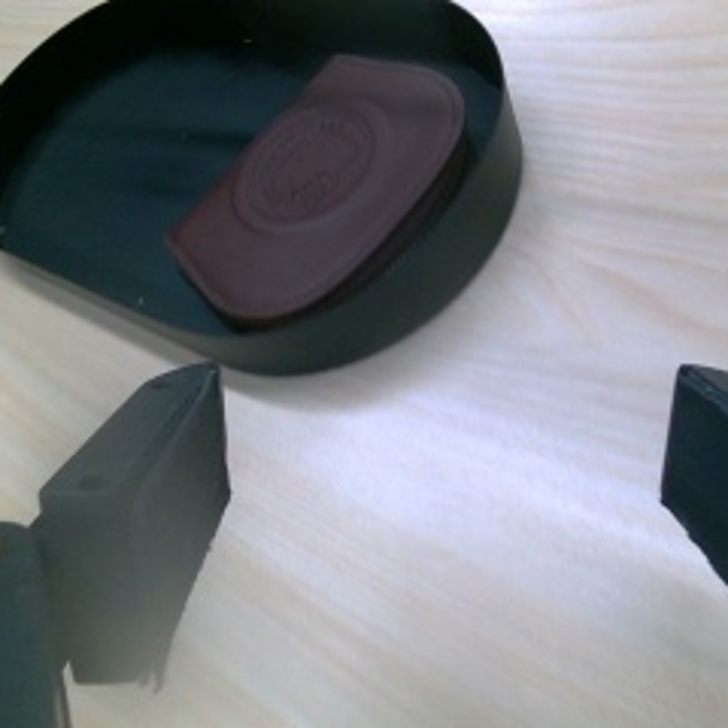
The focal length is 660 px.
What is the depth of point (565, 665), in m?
0.153
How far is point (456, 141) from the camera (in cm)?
20.6
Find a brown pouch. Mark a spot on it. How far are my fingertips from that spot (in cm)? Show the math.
Where the fingertips would meet: pixel (439, 401), depth ≈ 11.2 cm
Brown pouch: pixel (341, 180), depth ≈ 21.9 cm
Forward = object depth − fingertip depth = 21.9 − 11.2 = 10.7 cm
Right of the fingertips ≈ -2.4 cm
Down from the fingertips ≈ -6.7 cm
Distance = √(forward² + right² + down²) = √(10.7² + (-2.4)² + (-6.7)²) = 12.9 cm
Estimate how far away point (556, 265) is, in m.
0.202
